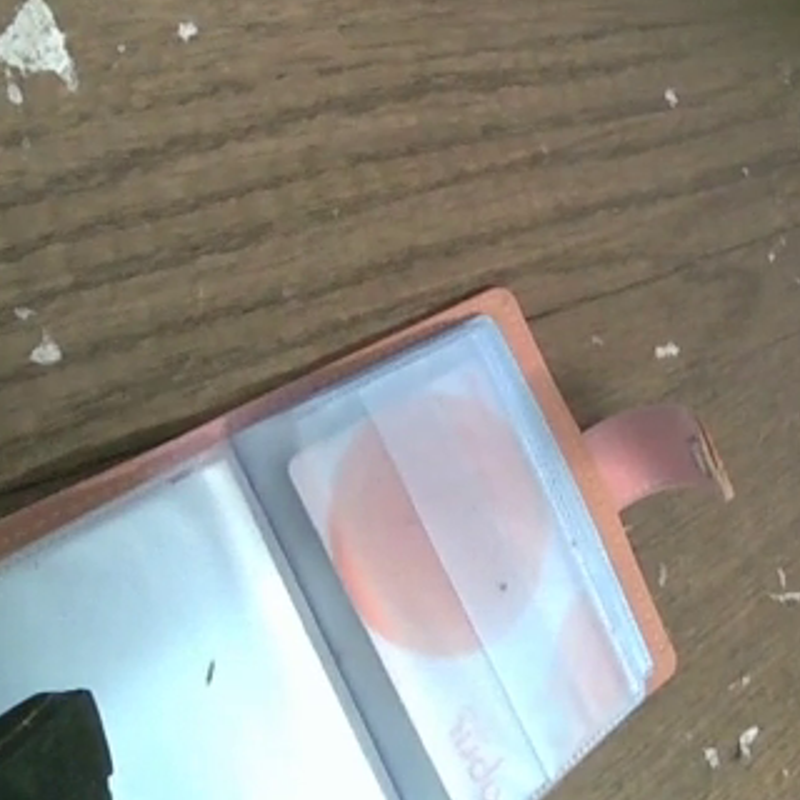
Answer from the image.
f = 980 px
Should the TCP slide left or right to align with the card holder at (x=353, y=611)? Left
how far forward must the claw go to be level with the card holder at (x=353, y=611)
(Unit: cm) 8.0 centimetres
